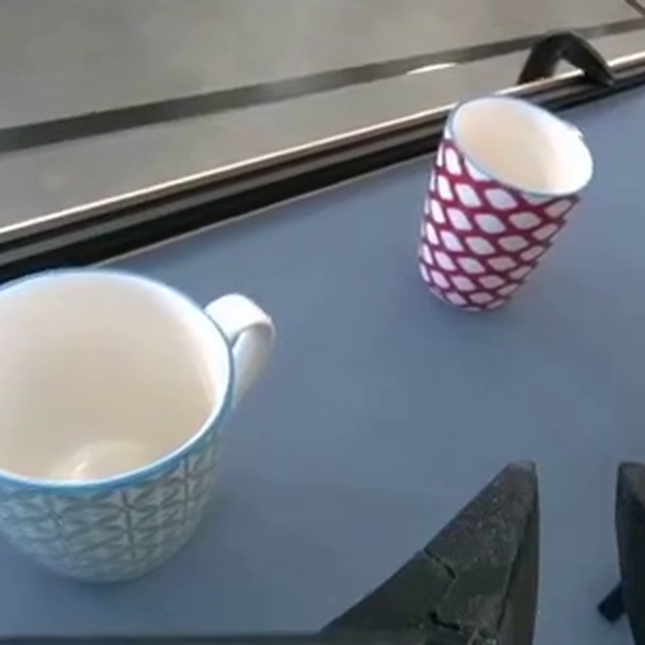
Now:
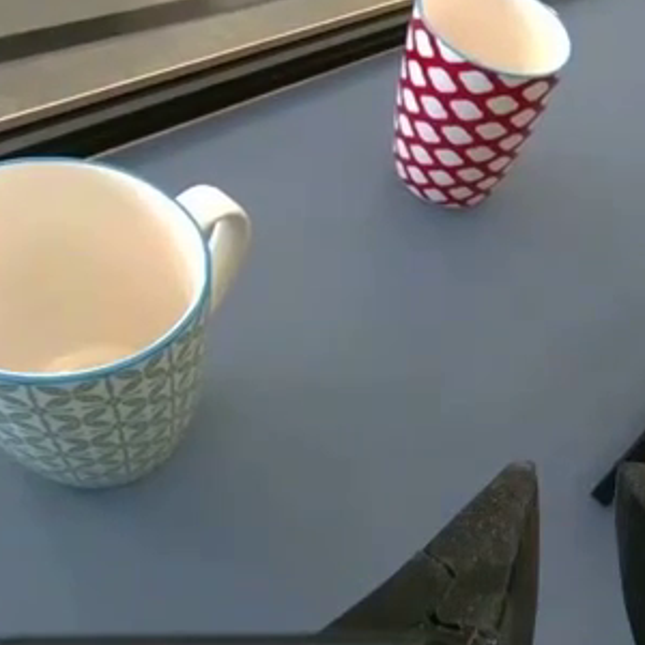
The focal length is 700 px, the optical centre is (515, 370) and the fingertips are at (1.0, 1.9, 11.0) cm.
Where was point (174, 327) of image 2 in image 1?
[192, 439]
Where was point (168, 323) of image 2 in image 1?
[187, 434]
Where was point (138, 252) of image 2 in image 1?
[165, 361]
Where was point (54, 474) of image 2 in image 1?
[63, 570]
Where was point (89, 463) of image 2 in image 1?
[97, 562]
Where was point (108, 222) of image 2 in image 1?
[139, 332]
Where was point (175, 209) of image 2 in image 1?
[203, 321]
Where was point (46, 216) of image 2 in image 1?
[81, 325]
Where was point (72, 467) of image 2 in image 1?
[80, 565]
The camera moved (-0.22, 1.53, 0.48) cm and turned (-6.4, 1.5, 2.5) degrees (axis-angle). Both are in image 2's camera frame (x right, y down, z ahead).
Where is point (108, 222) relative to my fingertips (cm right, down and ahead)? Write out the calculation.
In image 1: (139, 332)
Lens distortion: small
Corrected for the turn = (139, 332) rotated by (6.4, -1.5, -2.5) degrees = (108, 269)
Parallax in y = 269 - 222 = 47 px
Pixels from centre = 269 - 370 = -101 px
Depth = (focal length · move down - pixels from centre · move ahead) / parallax = (700 · 1.53 - (-101) · 0.48) / 47 = (1071 - (-48.48)) / 47 = 1119.48 / 47 = 23.8 cm
Right of the camera ≈ -14.0 cm
Down from the camera ≈ -5.1 cm
Offset = (right, down, depth) - fingertips = (-14.0, -5.1, 23.8) - (1.0, 1.9, 11.0) = (-15.0, -7.0, 12.8) cm
Between the fingers? no
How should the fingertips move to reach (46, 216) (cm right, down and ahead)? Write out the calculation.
In image 1: (81, 325)
Lens distortion: small
Corrected for the turn = (81, 325) rotated by (6.4, -1.5, -2.5) degrees = (46, 264)
Parallax in y = 264 - 216 = 48 px
Pixels from centre = 264 - 370 = -106 px
Depth = (focal length · move down - pixels from centre · move ahead) / parallax = (700 · 1.53 - (-106) · 0.48) / 48 = (1071 - (-50.88)) / 48 = 1121.88 / 48 = 23.4 cm
Right of the camera ≈ -15.9 cm
Down from the camera ≈ -5.2 cm
Offset = (right, down, depth) - fingertips = (-15.9, -5.2, 23.4) - (1.0, 1.9, 11.0) = (-16.9, -7.1, 12.4) cm
Between the fingers? no
